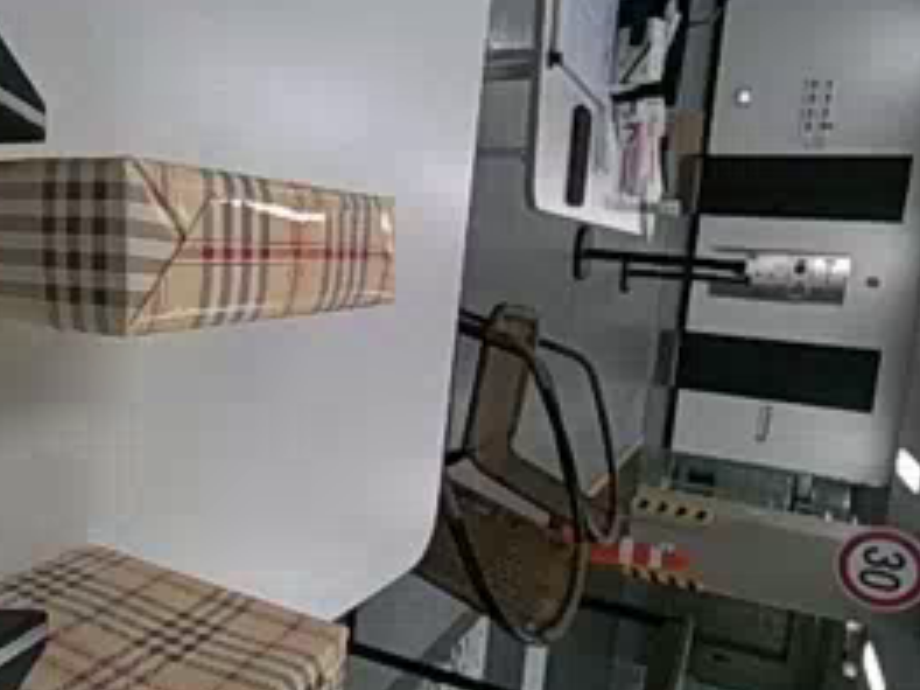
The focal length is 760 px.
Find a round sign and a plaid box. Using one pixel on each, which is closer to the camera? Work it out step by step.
Round sign: pixel (883, 558), depth: about 401.8 cm
Plaid box: pixel (120, 246), depth: about 12.8 cm
Compare the depths: 12.8 < 401.8
Closer to the camera: plaid box
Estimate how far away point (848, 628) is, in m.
9.273
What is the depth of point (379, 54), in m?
0.415
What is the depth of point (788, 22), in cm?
857.4
